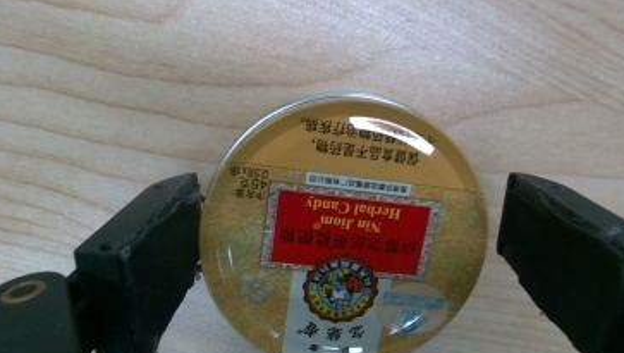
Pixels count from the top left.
Which of the round gold candy tin seen at (342, 231) and pixel (600, 200) is at the front, depth-wise?
The round gold candy tin seen at (342, 231)

Range to pixel (418, 252)? Roughly is fine. Don't use digits.
Nine centimetres

How much distance separates the camera from pixel (459, 269)? Roughly is fine. Don't use digits.
Nine centimetres

Pixel (208, 73) is how far from the camera? Roughly is fine. Don't use digits.
Ten centimetres

Determine the distance from pixel (459, 269) to the round gold candy tin seen at (342, 231). Roughly is fine. Don't use digits.
Three centimetres

How far back from the lens is pixel (267, 322)? Roughly is fine. Don't use digits.
Nine centimetres

Estimate the distance from the camera to pixel (444, 95). Roughly is fine. Don't use digits.
Eleven centimetres

